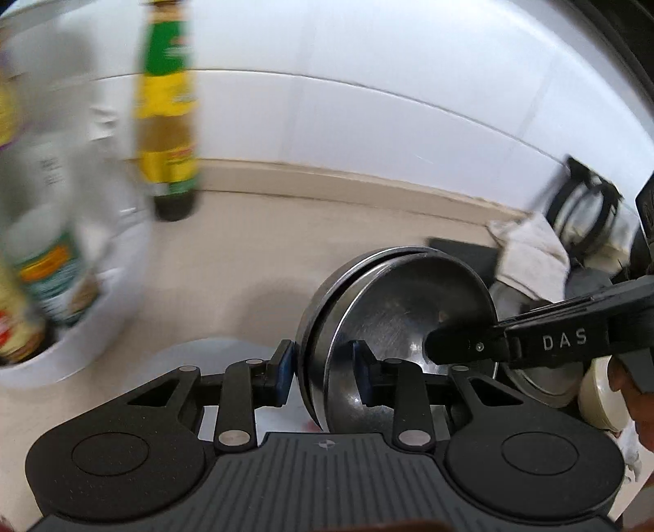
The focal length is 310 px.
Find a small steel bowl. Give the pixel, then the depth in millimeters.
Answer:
(544, 385), 280 millimeters

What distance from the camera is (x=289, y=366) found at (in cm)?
12.0

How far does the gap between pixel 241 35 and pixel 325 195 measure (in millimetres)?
246

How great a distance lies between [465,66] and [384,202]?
0.766 ft

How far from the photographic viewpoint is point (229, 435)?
0.194 feet

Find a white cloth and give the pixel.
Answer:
(531, 254)

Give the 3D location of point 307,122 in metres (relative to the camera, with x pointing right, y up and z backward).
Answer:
(-0.023, 0.189, -0.344)

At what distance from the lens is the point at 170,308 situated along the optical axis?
272 mm

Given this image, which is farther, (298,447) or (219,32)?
(219,32)

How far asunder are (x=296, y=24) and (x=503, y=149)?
34.1cm

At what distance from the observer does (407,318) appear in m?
0.172

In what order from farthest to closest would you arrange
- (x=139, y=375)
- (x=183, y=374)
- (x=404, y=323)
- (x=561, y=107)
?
(x=561, y=107), (x=139, y=375), (x=404, y=323), (x=183, y=374)

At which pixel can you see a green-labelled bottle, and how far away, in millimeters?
(170,135), 252 millimeters

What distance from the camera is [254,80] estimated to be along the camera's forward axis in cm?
29.2

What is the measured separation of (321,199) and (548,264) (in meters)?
0.386

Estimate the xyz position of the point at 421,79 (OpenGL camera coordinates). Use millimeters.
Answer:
(116, 238, -301)

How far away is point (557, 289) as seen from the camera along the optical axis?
38.6 cm

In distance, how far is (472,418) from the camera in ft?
0.203

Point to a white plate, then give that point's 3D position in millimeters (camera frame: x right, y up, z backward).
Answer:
[221, 352], at (-85, -62, -231)

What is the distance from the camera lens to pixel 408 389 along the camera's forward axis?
7.9cm

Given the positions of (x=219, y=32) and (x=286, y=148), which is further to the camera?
(x=286, y=148)
